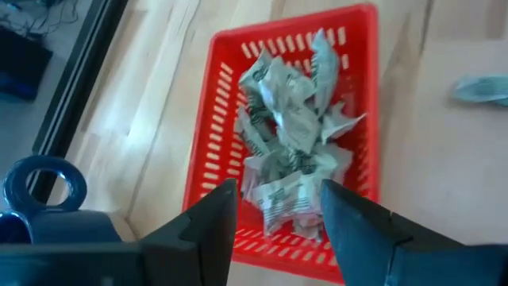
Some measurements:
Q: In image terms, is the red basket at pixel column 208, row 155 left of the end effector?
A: Yes.
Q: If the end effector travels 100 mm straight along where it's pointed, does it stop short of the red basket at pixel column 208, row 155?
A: No.
